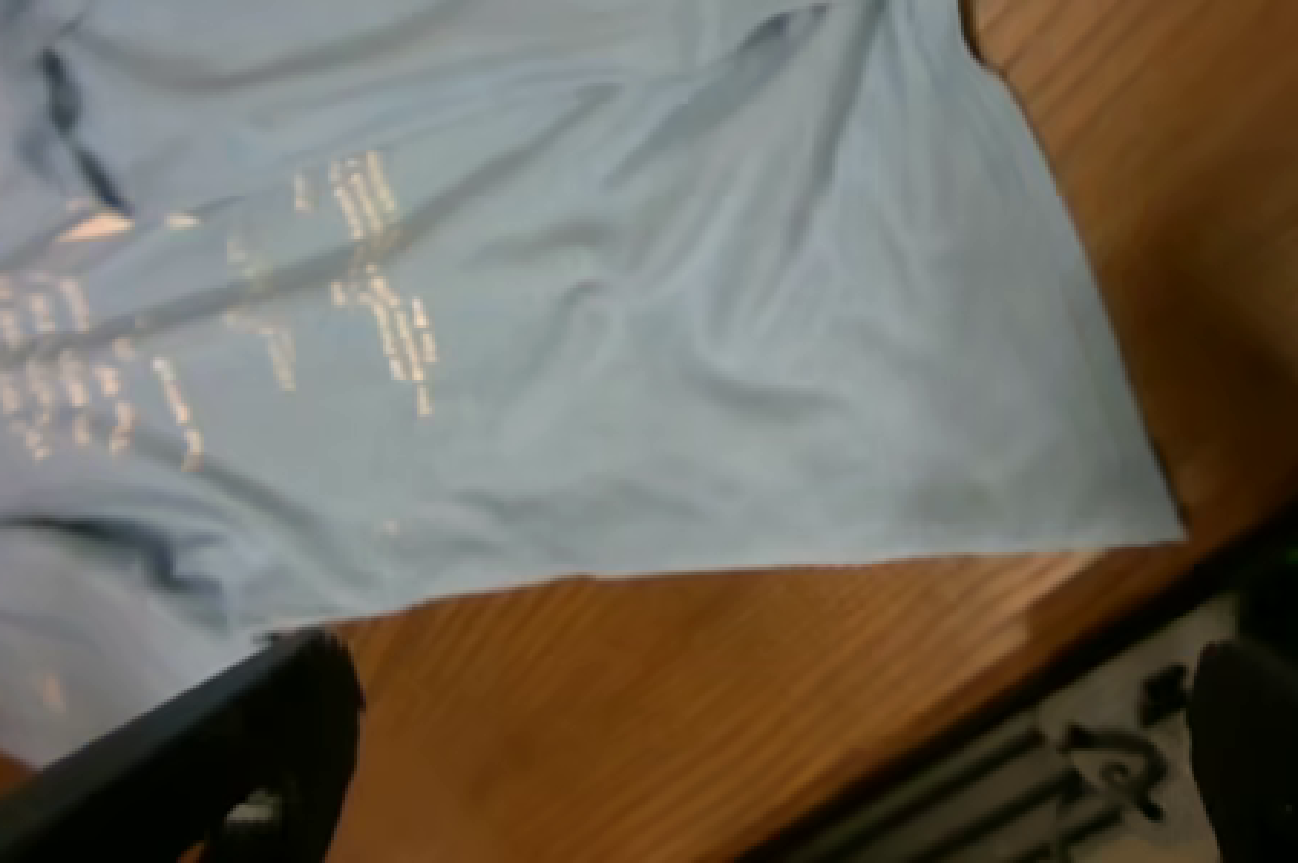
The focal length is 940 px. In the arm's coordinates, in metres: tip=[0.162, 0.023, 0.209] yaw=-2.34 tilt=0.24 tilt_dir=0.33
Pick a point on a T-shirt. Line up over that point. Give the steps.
T-shirt: pixel (470, 245)
Spot straight below the gripper: (925, 241)
Error right in the picture ≈ -0.162 m
Error up in the picture ≈ -0.011 m
Picture right, in the arm's axes = (cos(yaw), sin(yaw)) = (cos(-2.34), sin(-2.34)) = (-0.696, -0.718)
Picture up, in the arm's axes = (-sin(yaw), cos(yaw)) = (0.718, -0.696)
Move = error right · picture right + error up · picture up = -0.162 · (-0.696, -0.718) + (-0.011) · (0.718, -0.696) = (0.105, 0.124) m
New position = tip + move = (0.162, 0.023) + (0.105, 0.124) = (0.267, 0.147) m
Distance to move = √(0.105² + 0.124²) = 0.162 m
Already lined up (within 0.02 m)? 0.162 ≥ 0.02, so no
